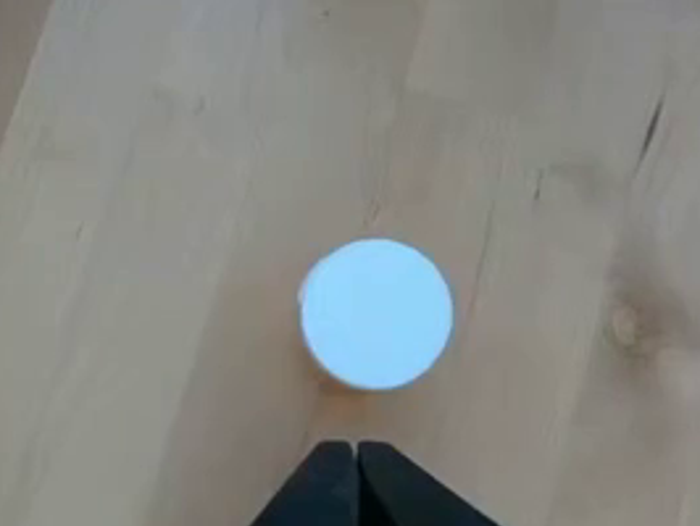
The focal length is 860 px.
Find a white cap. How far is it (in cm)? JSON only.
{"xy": [375, 314], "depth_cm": 25.2}
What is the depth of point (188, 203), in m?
0.32
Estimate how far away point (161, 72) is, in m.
0.33
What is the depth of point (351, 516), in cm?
8.3
